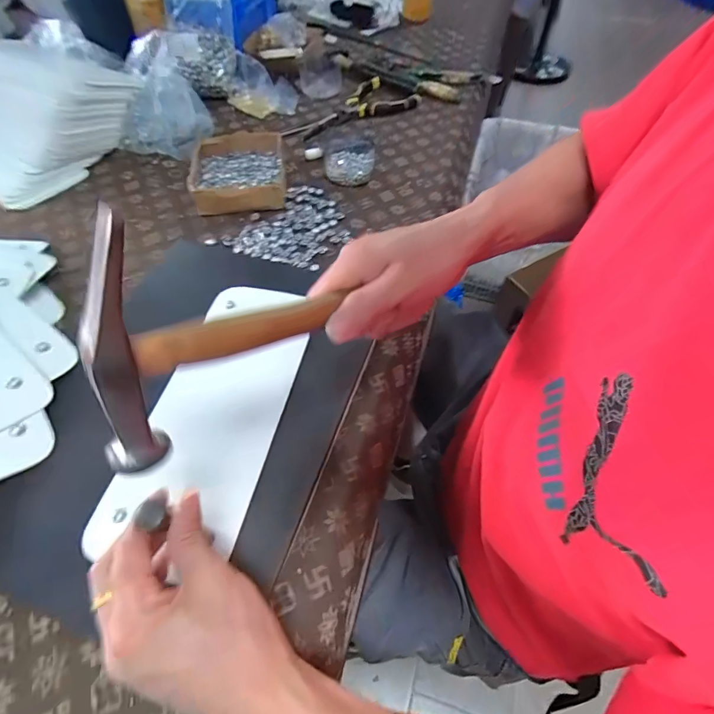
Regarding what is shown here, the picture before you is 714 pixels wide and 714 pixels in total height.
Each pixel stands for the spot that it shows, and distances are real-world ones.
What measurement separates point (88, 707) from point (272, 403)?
0.249m

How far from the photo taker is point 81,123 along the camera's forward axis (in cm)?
61.2

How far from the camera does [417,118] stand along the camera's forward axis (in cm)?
73.4

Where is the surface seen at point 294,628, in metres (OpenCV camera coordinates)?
(-0.046, 0.199, 0.308)

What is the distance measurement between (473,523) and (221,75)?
0.824 metres

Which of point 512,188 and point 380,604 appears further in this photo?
point 380,604

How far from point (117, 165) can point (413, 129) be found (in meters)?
0.475

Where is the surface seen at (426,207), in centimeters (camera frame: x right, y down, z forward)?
(9.8, -21.2, 59.4)

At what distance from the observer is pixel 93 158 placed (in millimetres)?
645

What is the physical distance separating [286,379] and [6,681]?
11.59 inches

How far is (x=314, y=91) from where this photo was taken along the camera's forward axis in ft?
2.563

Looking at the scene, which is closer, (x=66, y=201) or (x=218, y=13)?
(x=66, y=201)

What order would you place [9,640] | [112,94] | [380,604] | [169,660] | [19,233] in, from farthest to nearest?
[112,94] > [19,233] > [380,604] > [9,640] > [169,660]

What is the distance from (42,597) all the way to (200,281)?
0.344 meters

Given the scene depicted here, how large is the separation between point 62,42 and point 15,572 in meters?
0.835

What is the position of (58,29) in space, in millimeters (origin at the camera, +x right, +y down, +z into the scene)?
(-484, -530, 679)

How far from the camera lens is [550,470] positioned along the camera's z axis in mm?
239

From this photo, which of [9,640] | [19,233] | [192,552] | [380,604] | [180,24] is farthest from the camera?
[180,24]

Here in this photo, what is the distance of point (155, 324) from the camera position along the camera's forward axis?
503mm

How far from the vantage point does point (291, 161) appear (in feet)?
2.160

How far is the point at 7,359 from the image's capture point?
397mm

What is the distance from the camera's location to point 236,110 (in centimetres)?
75.0

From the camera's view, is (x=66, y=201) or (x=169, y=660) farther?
(x=66, y=201)
